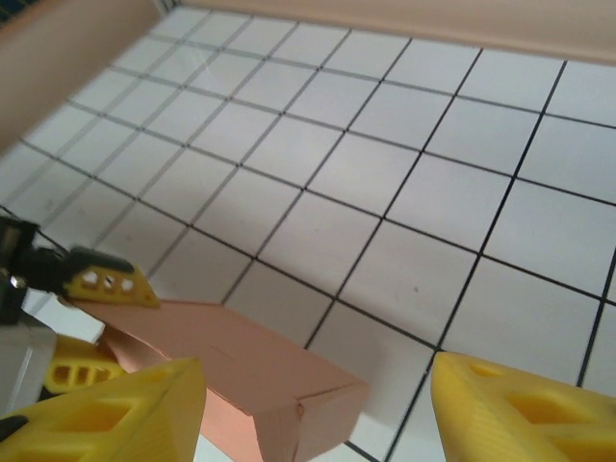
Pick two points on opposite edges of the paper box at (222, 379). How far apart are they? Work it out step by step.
True span: about 17.1 cm
Edge pixels: (83, 303), (339, 443)
Span in the image = sqrt((339 - 83)^2 + (443 - 303)^2) = 292 px
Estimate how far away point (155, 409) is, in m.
0.068
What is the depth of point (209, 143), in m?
0.519
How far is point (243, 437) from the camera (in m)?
0.161
